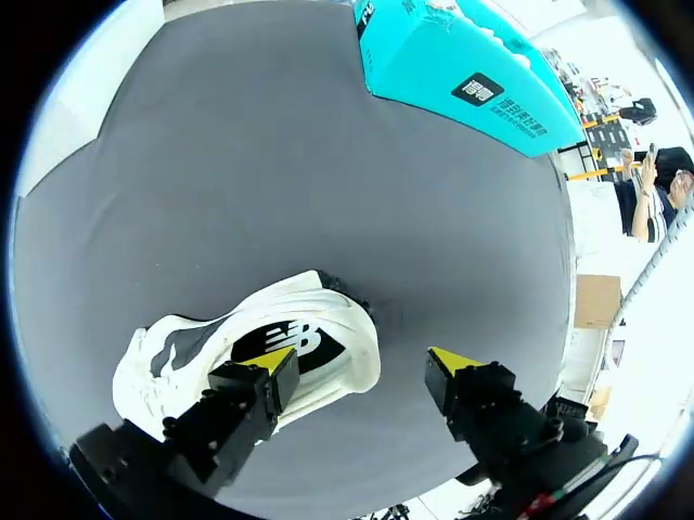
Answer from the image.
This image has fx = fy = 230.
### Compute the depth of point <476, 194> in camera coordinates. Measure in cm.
28.8 cm

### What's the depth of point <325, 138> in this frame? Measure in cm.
21.1 cm

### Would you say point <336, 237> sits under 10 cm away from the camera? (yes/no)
no

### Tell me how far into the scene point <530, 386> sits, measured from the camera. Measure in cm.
37.8 cm

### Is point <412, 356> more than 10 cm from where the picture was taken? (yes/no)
yes

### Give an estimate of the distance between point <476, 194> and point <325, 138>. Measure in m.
0.219 m

